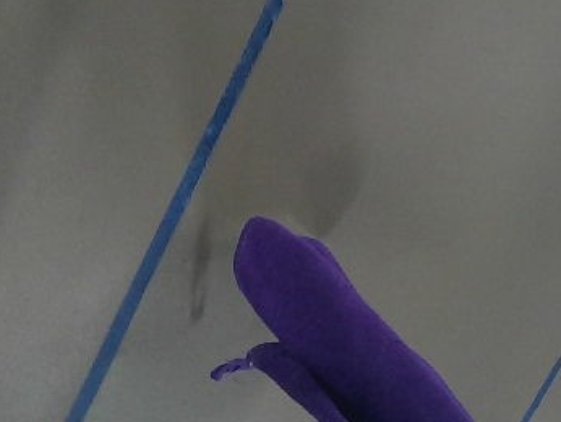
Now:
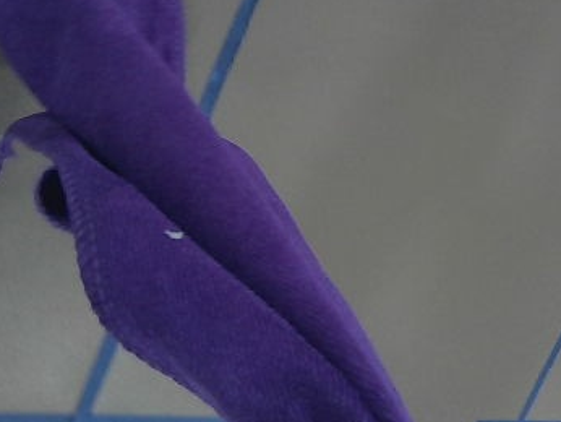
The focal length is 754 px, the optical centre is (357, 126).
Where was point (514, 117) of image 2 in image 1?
[506, 170]
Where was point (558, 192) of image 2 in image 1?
[548, 241]
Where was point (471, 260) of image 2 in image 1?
[459, 306]
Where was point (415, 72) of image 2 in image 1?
[409, 128]
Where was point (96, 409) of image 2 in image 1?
out of view
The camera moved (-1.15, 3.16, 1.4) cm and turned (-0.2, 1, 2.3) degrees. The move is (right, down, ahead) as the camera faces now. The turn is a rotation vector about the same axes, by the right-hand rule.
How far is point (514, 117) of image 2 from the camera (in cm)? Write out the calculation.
Same point in image 1: (506, 170)
Lens distortion: small
With the camera's turn undone = (506, 170) rotated by (0.2, -1, -2.3) degrees = (494, 161)
Disparity in y = 161 - 117 = 44 px
Pixels from centre = 161 - 126 = 35 px
Depth = (focal length * move down - pixels from centre * move ahead) / disparity = (754 * 3.16 - 35 * 1.4) / 44 = (2382.64 - 49) / 44 = 2333.64 / 44 = 53.0 cm
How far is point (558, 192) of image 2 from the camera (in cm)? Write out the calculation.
Same point in image 1: (548, 241)
Lens distortion: small
With the camera's turn undone = (548, 241) rotated by (0.2, -1, -2.3) degrees = (538, 230)
Disparity in y = 230 - 192 = 38 px
Pixels from centre = 230 - 126 = 104 px
Depth = (focal length * move down - pixels from centre * move ahead) / disparity = (754 * 3.16 - 104 * 1.4) / 38 = (2382.64 - 145.6) / 38 = 2237.04 / 38 = 58.9 cm
